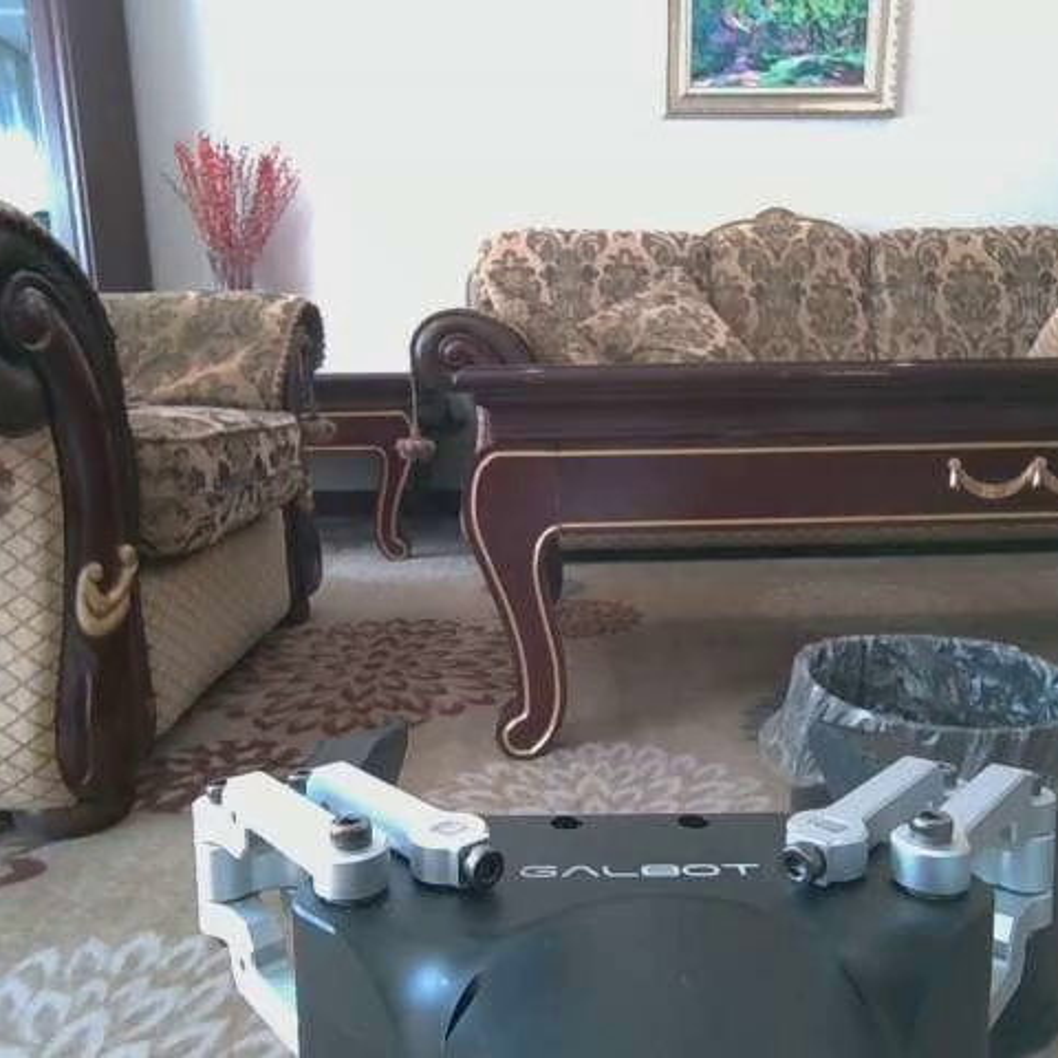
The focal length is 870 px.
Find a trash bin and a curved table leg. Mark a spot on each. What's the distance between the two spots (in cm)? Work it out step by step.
Trash bin: at (926, 682), depth ≈ 76.5 cm
Curved table leg: at (510, 530), depth ≈ 109.7 cm
Offset across the image ≈ 41.3 cm
Depth offset = 109.7 - 76.5 = 33.2 cm
Straight-line distance = sqrt(offset across the image^2 + depth offset^2) = sqrt(41.3^2 + 33.2^2) = 53.0 cm
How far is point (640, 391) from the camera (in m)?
1.041
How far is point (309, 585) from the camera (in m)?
1.789
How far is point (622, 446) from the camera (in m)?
1.075
